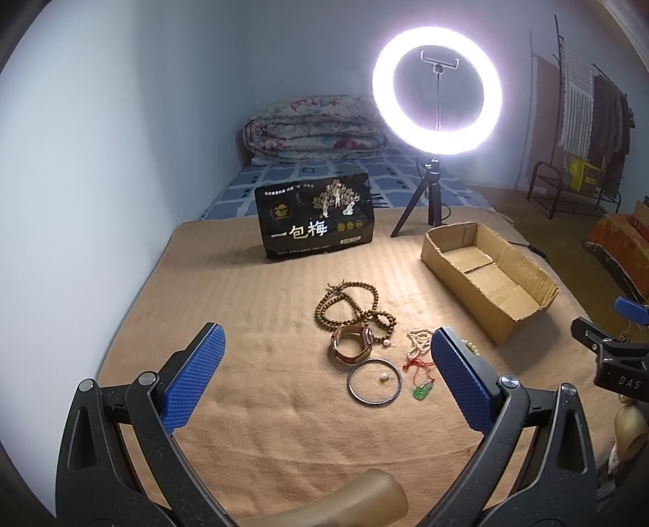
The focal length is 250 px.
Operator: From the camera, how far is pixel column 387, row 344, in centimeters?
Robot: Roughly 33cm.
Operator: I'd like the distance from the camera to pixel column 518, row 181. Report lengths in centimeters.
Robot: Roughly 170cm.
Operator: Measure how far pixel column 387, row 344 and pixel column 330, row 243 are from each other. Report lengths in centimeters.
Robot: Roughly 25cm.
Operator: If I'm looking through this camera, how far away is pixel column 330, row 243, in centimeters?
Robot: Roughly 51cm.
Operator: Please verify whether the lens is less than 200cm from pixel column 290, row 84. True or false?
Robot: True.
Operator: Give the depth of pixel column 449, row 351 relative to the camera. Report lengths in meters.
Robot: Roughly 0.09m.
